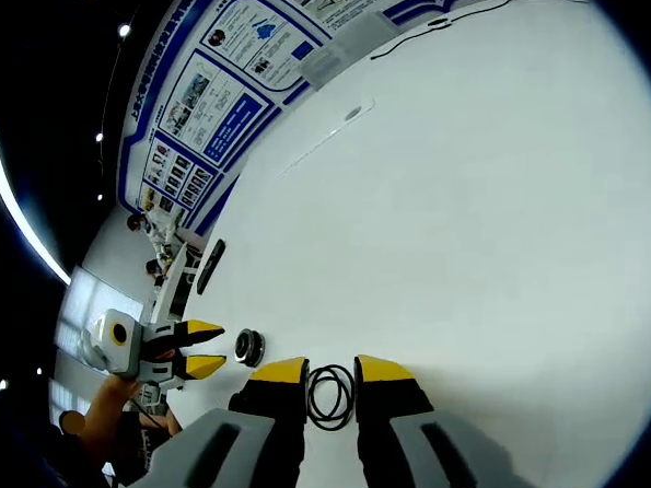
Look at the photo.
Prompt: How far away from the viewer does pixel column 369, row 77 sit in cm?
Response: Roughly 47.0 cm.

Prompt: How far away from the viewer does pixel column 283, row 96 sit in cm?
Response: Roughly 180.2 cm.

Prompt: How far away from the viewer does pixel column 452, row 292 sit in cm?
Response: Roughly 12.2 cm.

